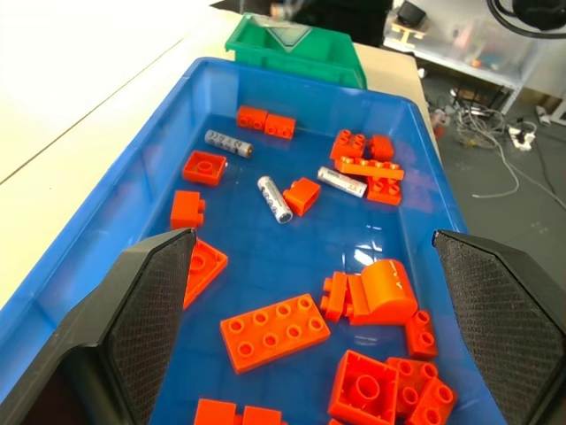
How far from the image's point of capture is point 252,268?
24.8 centimetres

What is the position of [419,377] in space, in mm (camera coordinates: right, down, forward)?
(78, 93, 196)

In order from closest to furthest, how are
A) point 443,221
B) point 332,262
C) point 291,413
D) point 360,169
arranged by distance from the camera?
point 291,413
point 443,221
point 332,262
point 360,169

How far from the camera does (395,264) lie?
0.228 metres

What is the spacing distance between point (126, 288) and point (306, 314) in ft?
0.532

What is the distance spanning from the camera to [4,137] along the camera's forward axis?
0.310 m

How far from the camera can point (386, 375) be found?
7.36 inches

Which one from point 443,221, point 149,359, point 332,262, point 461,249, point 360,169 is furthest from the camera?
point 360,169

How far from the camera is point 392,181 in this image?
31.6 cm

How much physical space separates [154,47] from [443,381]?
0.531 m

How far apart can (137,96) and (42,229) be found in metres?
0.205

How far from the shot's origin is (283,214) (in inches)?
10.73

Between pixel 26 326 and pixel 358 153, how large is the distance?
0.284 m

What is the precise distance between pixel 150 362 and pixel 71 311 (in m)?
0.019

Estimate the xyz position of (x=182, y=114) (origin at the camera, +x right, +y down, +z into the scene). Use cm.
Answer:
(-9.0, -8.9, 30.7)

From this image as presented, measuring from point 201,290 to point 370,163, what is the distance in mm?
193

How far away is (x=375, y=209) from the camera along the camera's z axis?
12.15 inches

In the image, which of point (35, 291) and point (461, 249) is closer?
point (461, 249)

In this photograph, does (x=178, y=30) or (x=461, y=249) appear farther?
(x=178, y=30)

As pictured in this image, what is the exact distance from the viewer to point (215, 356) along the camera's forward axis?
0.653ft

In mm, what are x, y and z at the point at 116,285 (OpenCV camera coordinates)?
(-32, 13, 65)

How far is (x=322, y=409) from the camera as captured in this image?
18.8 centimetres

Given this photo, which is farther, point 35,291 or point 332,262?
point 332,262
